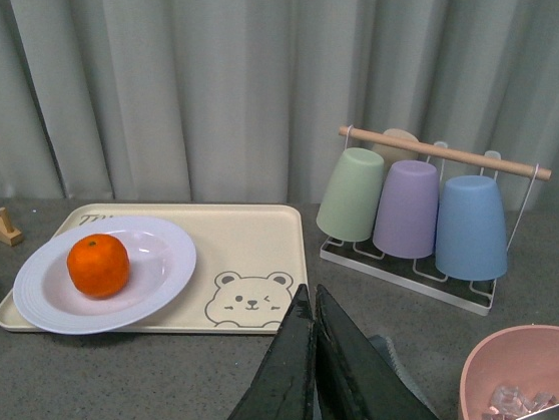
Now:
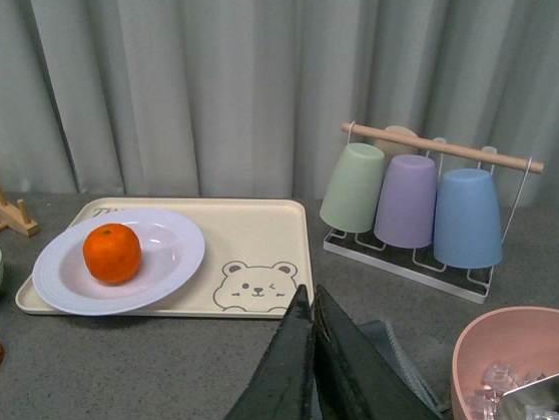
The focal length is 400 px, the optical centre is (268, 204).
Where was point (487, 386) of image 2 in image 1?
[494, 409]
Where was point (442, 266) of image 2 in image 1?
[443, 276]
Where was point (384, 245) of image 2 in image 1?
[383, 254]
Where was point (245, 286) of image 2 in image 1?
[239, 298]
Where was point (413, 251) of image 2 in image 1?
[413, 260]
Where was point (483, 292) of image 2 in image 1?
[486, 303]
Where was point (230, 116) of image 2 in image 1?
[223, 119]
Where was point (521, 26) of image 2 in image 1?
[524, 25]
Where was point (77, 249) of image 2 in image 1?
[61, 261]
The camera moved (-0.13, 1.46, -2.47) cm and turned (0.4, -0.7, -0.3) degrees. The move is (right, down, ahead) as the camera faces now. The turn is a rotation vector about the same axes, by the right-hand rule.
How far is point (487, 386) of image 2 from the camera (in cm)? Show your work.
Match in image 1: (494, 409)
Lens distortion: small
Corrected for the turn = (494, 409) rotated by (-0.4, 0.7, 0.3) degrees = (500, 415)
Parallax in y = 415 - 386 = 29 px
Pixels from centre = 415 - 204 = 211 px
Depth = (focal length * move down - pixels from centre * move ahead) / parallax = (400 * 1.46 - 211 * (-2.47)) / 29 = (584 - (-521.17)) / 29 = 1105.17 / 29 = 38.1 cm
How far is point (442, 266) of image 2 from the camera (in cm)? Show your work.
Match in image 1: (443, 276)
Lens distortion: small
Corrected for the turn = (443, 276) rotated by (-0.4, 0.7, 0.3) degrees = (449, 280)
Parallax in y = 280 - 266 = 14 px
Pixels from centre = 280 - 204 = 76 px
Depth = (focal length * move down - pixels from centre * move ahead) / parallax = (400 * 1.46 - 76 * (-2.47)) / 14 = (584 - (-187.72)) / 14 = 771.72 / 14 = 55.1 cm
